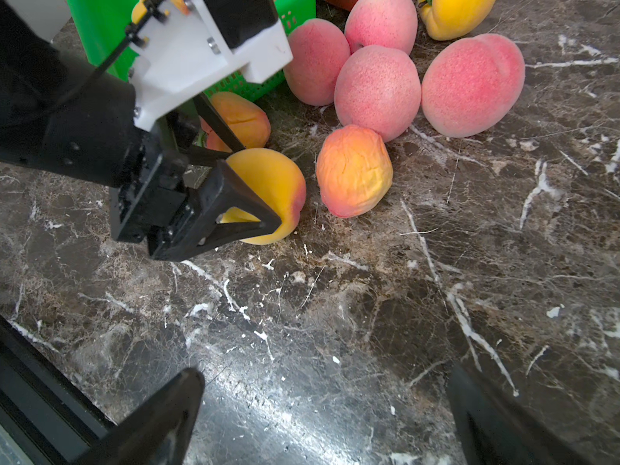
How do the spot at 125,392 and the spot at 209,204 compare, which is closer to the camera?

the spot at 209,204

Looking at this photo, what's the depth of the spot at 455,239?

23.4cm

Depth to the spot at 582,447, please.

17.0cm

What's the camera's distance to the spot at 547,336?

19.4cm

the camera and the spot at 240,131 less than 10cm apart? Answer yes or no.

no

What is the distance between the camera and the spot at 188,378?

9.0cm

